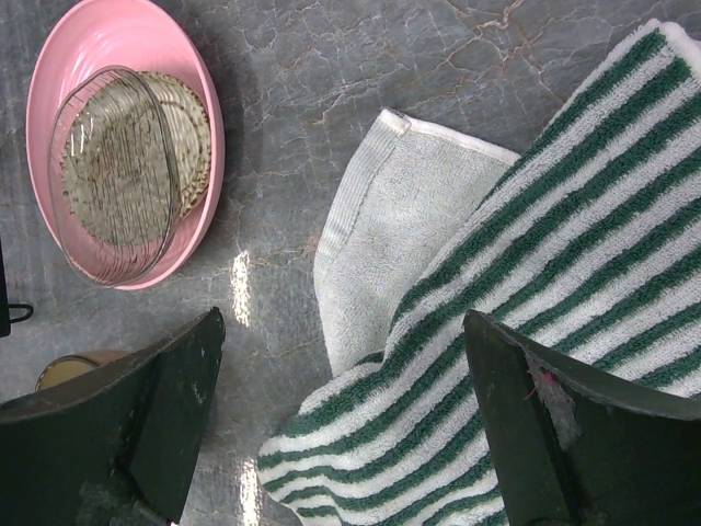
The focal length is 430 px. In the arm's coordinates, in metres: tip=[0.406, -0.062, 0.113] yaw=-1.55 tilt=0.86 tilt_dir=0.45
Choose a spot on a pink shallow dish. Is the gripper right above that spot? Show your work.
Pink shallow dish: pixel (103, 33)
Where the gripper would land: (403, 294)
Gap right in the image ≈ -0.229 m
Gap up in the image ≈ 0.169 m
Image right, in the arm's axes = (cos(yaw), sin(yaw)) = (cos(-1.55), sin(-1.55)) = (0.021, -1.000)
Image up, in the arm's axes = (-sin(yaw), cos(yaw)) = (1.000, 0.021)
Move = gap right × image right + gap up × image up = -0.229 × (0.021, -1.000) + 0.169 × (1.000, 0.021) = (0.164, 0.233) m
New position = tip + move = (0.406, -0.062) + (0.164, 0.233) = (0.570, 0.171) m
Distance to move = √(0.164² + 0.233²) = 0.285 m
Lined up (within 0.02 m)? 0.285 ≥ 0.02, so no
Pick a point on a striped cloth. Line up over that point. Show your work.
Striped cloth: pixel (577, 252)
Where the gripper would land: (403, 294)
Gap right in the image ≈ 0.075 m
Gap up in the image ≈ 0.021 m
Image right, in the arm's axes = (cos(yaw), sin(yaw)) = (cos(-1.55), sin(-1.55)) = (0.021, -1.000)
Image up, in the arm's axes = (-sin(yaw), cos(yaw)) = (1.000, 0.021)
Move = gap right × image right + gap up × image up = 0.075 × (0.021, -1.000) + 0.021 × (1.000, 0.021) = (0.023, -0.075) m
New position = tip + move = (0.406, -0.062) + (0.023, -0.075) = (0.429, -0.137) m
Distance to move = √(0.023² + (-0.075)²) = 0.078 m
Lined up to begin with (within 0.02 m)? 0.078 ≥ 0.02, so no
